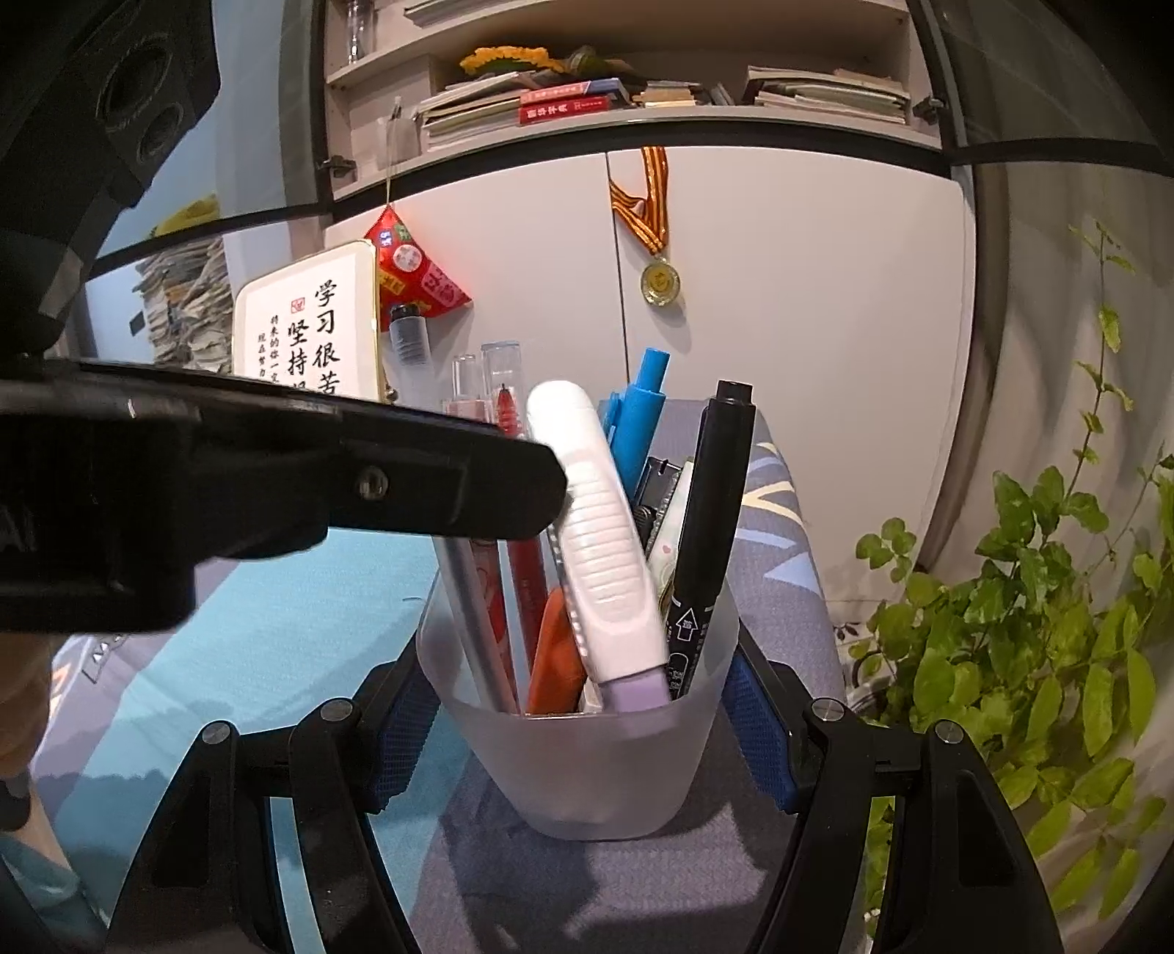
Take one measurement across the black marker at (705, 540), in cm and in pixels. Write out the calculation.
True span ≈ 1.1 cm
Opposite edges: (679, 535), (732, 546)
Span in pixels = √((732 − 679)² + (546 − 535)²) = 54 px
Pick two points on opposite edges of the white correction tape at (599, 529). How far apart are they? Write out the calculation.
True span ≈ 1.6 cm
Opposite edges: (557, 555), (638, 536)
Span in pixels = √((638 − 557)² + (555 − 536)²) = 83 px
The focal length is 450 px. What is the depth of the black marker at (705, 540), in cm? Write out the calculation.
Depth = focal length × true span / span in pixels = 450 × 1.1 / 54 = 9.2 cm
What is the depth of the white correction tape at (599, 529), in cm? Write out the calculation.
Depth = focal length × true span / span in pixels = 450 × 1.6 / 83 = 8.7 cm
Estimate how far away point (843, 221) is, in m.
0.438
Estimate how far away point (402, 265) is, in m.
0.529
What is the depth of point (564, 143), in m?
0.491
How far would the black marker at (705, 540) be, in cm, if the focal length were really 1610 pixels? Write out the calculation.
Depth = focal length × true span / span in pixels = 1610 × 1.1 / 54 = 32.8 cm
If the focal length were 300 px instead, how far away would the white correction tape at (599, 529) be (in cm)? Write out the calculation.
Depth = focal length × true span / span in pixels = 300 × 1.6 / 83 = 5.8 cm
